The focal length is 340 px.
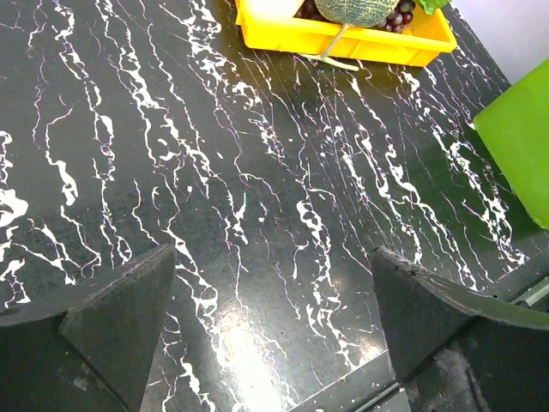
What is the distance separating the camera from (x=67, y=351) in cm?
7.4

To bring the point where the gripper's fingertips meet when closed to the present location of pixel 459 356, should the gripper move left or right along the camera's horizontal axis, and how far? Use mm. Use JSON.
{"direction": "right", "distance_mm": 45}

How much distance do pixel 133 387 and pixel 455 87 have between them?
696 millimetres

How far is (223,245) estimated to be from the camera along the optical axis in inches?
14.73

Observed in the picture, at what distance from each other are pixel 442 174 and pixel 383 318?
1.504 feet

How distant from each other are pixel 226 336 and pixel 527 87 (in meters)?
0.559

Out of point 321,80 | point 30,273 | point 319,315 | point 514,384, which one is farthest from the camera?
point 321,80

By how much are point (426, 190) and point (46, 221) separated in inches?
19.12

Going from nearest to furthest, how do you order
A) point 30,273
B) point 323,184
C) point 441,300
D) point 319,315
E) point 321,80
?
point 441,300 < point 30,273 < point 319,315 < point 323,184 < point 321,80

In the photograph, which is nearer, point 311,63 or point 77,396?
point 77,396

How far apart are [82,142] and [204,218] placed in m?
0.159

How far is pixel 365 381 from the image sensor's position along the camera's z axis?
37.1 cm

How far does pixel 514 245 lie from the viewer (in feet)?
1.684

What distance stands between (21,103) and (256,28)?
11.66 inches

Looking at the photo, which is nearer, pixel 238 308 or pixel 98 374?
pixel 98 374

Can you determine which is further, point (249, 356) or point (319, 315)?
point (319, 315)

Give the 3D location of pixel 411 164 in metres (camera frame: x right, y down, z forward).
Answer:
(0.207, -0.068, 0.509)

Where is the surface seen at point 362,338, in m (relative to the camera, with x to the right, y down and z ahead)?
(0.100, 0.149, 0.383)

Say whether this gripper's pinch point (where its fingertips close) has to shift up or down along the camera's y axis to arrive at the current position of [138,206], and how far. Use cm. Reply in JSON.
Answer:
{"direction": "up", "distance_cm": 2.2}

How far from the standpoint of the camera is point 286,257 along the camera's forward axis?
0.391 metres

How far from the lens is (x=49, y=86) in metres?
0.380

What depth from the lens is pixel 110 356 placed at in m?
0.092

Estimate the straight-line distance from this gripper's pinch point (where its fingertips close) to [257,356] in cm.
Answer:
23.4

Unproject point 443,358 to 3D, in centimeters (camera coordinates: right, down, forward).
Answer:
(4.3, 3.8, 8.5)

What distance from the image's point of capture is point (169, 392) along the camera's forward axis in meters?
0.307

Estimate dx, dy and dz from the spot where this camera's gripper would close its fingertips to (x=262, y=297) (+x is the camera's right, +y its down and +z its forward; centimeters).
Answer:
(-1.3, 7.7, 21.7)

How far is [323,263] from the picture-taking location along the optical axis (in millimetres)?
403
